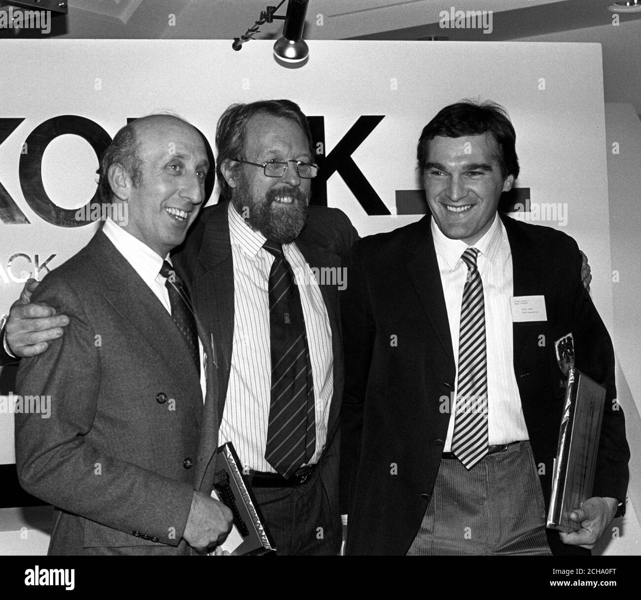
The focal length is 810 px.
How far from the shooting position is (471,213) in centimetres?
288

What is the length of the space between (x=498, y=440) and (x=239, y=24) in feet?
14.0

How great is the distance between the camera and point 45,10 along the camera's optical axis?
4.13m

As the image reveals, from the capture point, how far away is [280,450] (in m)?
2.79

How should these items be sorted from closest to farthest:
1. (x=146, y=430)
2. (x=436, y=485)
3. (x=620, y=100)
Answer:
(x=146, y=430)
(x=436, y=485)
(x=620, y=100)

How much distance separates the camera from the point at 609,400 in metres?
2.97

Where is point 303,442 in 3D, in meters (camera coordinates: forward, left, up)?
(2.83, 0.06, -0.50)

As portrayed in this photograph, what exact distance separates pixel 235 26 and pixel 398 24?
1202 mm

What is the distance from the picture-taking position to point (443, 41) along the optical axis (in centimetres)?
457

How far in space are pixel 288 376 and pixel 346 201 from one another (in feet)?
6.19

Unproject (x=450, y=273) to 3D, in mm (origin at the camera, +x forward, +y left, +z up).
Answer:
(2920, -470, 95)

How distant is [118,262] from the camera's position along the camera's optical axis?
2.41 meters

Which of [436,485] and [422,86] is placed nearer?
[436,485]

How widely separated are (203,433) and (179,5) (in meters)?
4.14

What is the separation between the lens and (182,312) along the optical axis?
8.26 feet

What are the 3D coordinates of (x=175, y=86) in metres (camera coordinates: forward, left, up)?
(4.46, 0.80, 1.18)

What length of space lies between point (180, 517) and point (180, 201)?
0.96 meters

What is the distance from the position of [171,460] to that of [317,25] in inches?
166

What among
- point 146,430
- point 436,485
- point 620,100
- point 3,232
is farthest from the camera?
point 620,100

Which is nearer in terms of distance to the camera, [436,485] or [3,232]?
[436,485]

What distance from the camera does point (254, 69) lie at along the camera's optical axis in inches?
178

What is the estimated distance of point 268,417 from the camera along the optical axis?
9.32 feet
